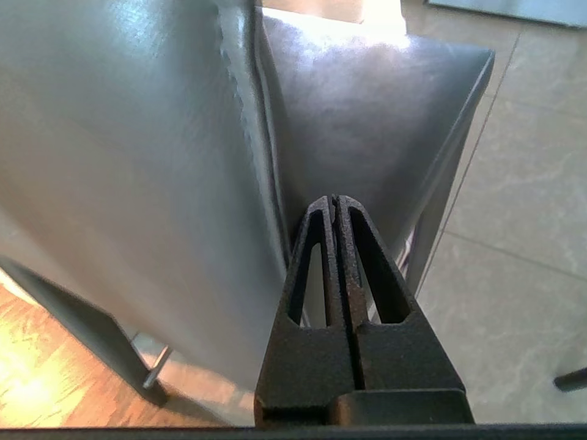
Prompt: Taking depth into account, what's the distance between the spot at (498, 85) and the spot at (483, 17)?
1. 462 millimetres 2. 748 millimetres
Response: 1

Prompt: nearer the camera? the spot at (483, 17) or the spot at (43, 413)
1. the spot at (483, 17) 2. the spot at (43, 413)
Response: 2

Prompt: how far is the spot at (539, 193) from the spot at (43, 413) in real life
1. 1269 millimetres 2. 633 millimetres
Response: 1

